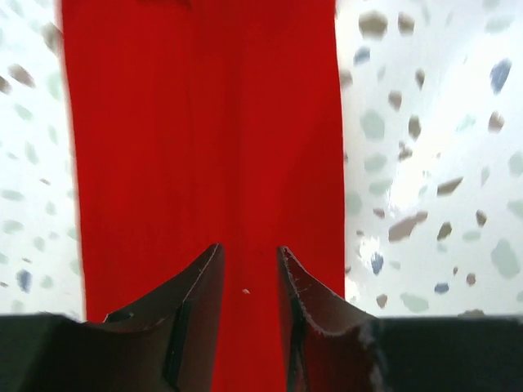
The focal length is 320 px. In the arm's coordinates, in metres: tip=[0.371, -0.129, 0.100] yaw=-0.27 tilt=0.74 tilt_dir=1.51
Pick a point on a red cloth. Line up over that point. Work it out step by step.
Red cloth: at (206, 102)
Spot straight below the gripper: (275, 218)
Gap right in the image ≈ -0.051 m
Gap up in the image ≈ 0.082 m
Image right, in the arm's axes = (cos(yaw), sin(yaw)) = (cos(-0.27), sin(-0.27)) = (0.964, -0.267)
Image up, in the arm's axes = (-sin(yaw), cos(yaw)) = (0.267, 0.964)
Move = gap right × image right + gap up × image up = -0.051 × (0.964, -0.267) + 0.082 × (0.267, 0.964) = (-0.027, 0.093) m
New position = tip + move = (0.371, -0.129) + (-0.027, 0.093) = (0.344, -0.036) m
Distance to move = √((-0.027)² + 0.093²) = 0.097 m
Lined up before the move (within 0.02 m)? 0.097 ≥ 0.02, so no
